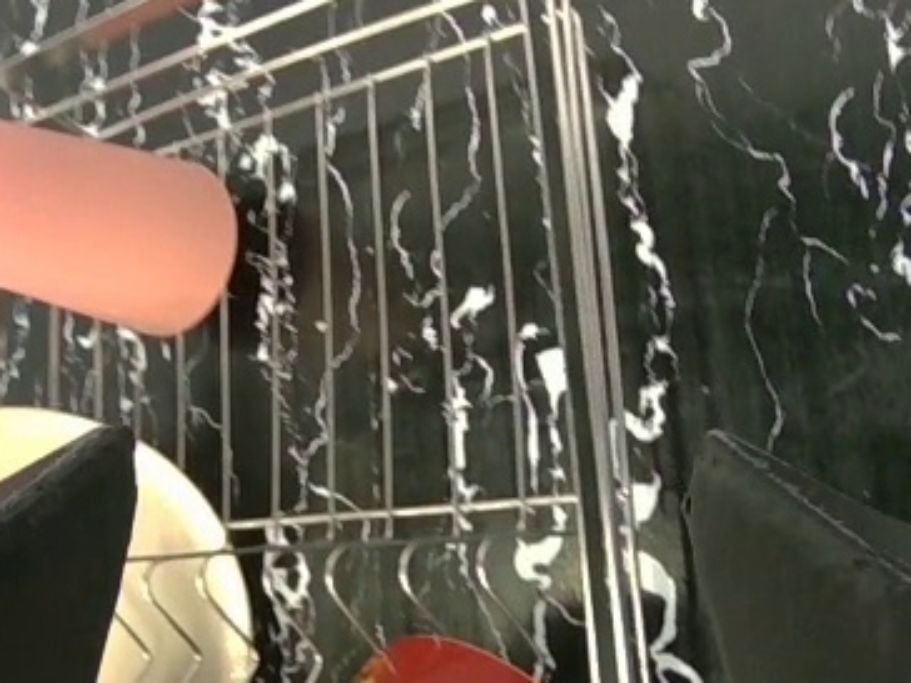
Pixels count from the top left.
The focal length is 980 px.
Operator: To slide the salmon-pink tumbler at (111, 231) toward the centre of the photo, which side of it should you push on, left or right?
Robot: left
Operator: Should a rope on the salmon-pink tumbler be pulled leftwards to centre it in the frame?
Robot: no
